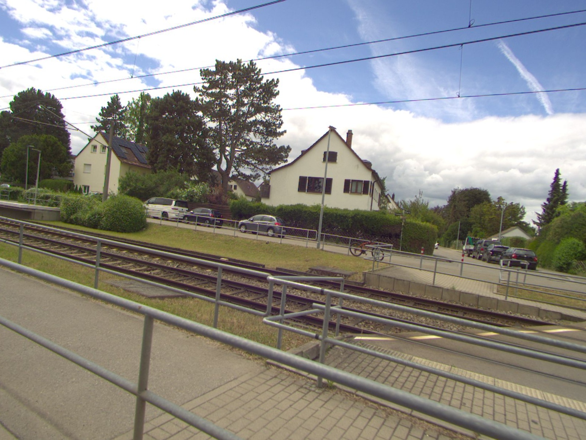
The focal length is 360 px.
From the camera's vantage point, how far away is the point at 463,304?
35.9 feet

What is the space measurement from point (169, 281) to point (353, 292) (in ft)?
18.7

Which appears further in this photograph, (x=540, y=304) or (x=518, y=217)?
(x=518, y=217)

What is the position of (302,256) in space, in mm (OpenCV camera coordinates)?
(459, 1690, 17120)

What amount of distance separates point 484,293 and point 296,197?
959 inches

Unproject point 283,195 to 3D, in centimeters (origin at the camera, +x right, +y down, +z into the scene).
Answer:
(-97, -233, 3568)

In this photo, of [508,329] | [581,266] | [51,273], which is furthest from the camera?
[581,266]

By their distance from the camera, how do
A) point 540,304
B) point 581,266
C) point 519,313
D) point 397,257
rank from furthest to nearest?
point 581,266
point 397,257
point 540,304
point 519,313

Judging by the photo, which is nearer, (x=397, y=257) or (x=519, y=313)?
(x=519, y=313)

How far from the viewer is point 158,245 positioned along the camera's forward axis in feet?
56.5

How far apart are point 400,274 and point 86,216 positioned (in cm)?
2053

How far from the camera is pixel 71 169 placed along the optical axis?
2003 inches

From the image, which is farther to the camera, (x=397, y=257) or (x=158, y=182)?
(x=158, y=182)

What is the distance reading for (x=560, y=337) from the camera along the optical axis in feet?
25.3

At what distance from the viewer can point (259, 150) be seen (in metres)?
46.9

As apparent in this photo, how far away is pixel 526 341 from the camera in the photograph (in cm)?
705

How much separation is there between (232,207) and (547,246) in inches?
1019

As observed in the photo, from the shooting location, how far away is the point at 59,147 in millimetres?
51059

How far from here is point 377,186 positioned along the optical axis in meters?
39.3

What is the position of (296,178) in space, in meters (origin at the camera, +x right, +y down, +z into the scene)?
(0.32, -3.87, 35.34)

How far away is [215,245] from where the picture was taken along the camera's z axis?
20.1 meters

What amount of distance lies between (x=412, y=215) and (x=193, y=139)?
2968 centimetres

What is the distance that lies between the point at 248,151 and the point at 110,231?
89.9 feet
